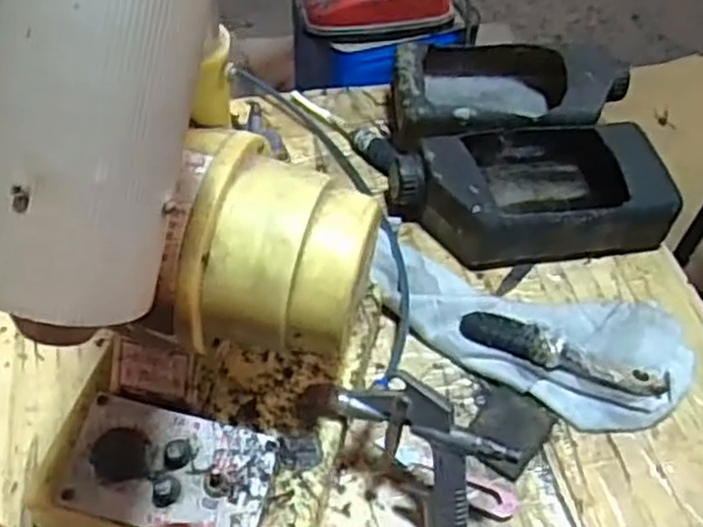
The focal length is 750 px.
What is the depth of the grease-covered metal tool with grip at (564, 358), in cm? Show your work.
Opposite edges: (463, 316), (664, 393)
Physical span ≈ 16.1 cm
Span in the image = √((664 - 463)² + (393 - 316)²) = 215 px
Depth = focal length × physical span / span in the image = 750 × 16.1 / 215 = 56.2 cm
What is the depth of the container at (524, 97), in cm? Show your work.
Opposite edges: (390, 94), (625, 94)
Physical span ≈ 22.8 cm
Span in the image = 625 - 390 = 235 px
Depth = focal length × physical span / span in the image = 750 × 22.8 / 235 = 72.8 cm
